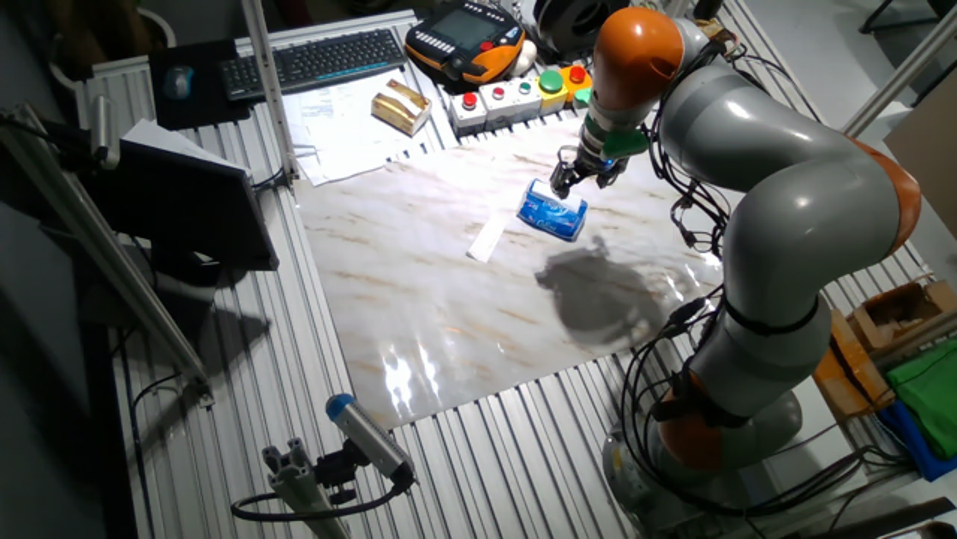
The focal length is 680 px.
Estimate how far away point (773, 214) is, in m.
0.711
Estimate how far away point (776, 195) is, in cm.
72.0
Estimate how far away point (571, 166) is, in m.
1.240
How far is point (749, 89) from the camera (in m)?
0.844
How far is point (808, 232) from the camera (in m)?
0.695
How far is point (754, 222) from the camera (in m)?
0.724
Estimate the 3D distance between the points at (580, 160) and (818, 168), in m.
0.528
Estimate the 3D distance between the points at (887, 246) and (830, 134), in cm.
15.2
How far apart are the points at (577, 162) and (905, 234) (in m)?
0.596
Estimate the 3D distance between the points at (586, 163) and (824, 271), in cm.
55.8
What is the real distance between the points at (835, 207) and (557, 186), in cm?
61.7
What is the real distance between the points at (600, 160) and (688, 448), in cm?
51.0
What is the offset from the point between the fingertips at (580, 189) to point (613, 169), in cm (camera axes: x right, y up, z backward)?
5.9, 3.4, 3.2
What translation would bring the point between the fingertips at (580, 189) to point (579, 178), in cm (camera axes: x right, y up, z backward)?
-1.5, 1.0, 7.8
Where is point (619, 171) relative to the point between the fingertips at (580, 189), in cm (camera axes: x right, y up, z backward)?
6.9, 3.0, 3.8
